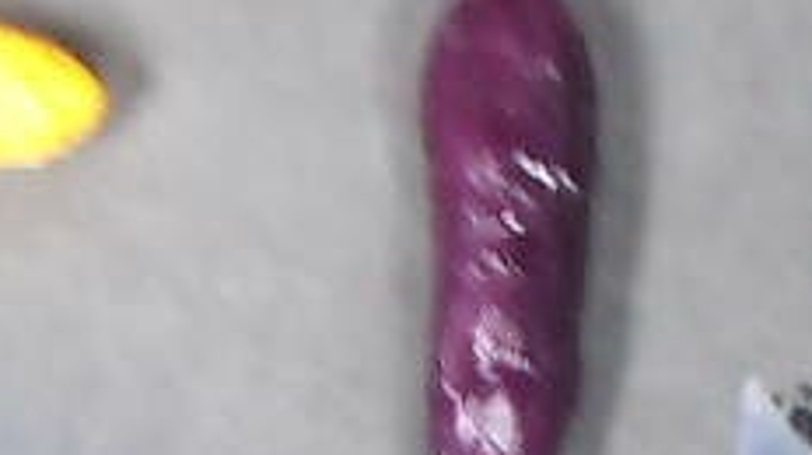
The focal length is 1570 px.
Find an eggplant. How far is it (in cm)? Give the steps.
Position in the image: (505, 295)
Endpoints: (430, 340), (581, 341)
Apparent size = sqrt((581 - 430)^2 + (341 - 340)^2) = 151 px
True size: about 3.5 cm
Depth = focal length * true size / apparent size = 1570 * 3.5 / 151 = 36.4 cm
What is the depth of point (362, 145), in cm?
41.1
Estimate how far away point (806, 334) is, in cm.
36.9
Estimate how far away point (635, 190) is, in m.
0.388
